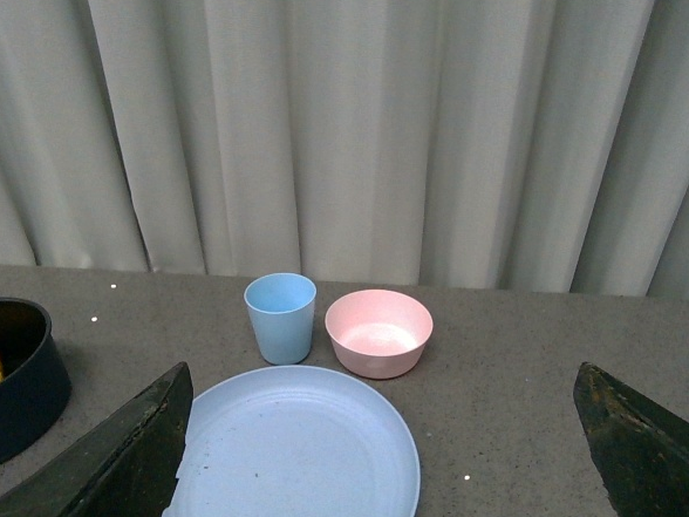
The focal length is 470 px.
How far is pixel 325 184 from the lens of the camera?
0.617m

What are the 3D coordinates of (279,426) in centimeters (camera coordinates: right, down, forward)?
(-6.2, 16.0, 44.0)

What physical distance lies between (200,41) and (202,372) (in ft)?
1.258

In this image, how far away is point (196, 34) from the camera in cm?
54.5

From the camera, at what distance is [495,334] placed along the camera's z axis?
1.897ft

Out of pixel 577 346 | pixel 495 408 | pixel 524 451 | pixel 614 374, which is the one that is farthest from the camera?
pixel 577 346

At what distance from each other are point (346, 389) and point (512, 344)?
0.227m

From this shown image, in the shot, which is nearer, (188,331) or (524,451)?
(524,451)

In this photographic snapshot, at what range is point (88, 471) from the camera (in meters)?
0.066

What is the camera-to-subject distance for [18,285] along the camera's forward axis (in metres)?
0.673

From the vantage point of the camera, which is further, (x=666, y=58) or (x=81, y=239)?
(x=81, y=239)

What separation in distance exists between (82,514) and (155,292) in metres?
0.637

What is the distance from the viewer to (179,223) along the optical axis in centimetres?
64.8

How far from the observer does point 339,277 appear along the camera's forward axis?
69.2 cm

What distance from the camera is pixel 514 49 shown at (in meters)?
0.515

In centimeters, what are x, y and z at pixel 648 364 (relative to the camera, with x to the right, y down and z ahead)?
(34.8, 12.1, 53.3)

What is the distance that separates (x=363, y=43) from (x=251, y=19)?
4.93 inches

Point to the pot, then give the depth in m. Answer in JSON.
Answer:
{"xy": [13, 393], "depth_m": 0.400}
